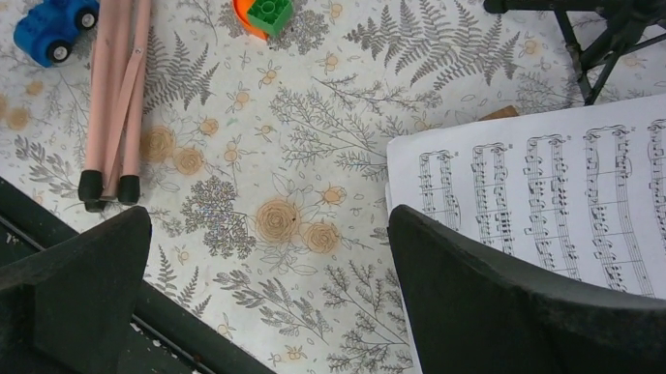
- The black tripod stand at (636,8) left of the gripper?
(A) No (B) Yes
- A
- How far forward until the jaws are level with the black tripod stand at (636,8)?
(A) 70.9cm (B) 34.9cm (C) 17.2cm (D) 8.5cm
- C
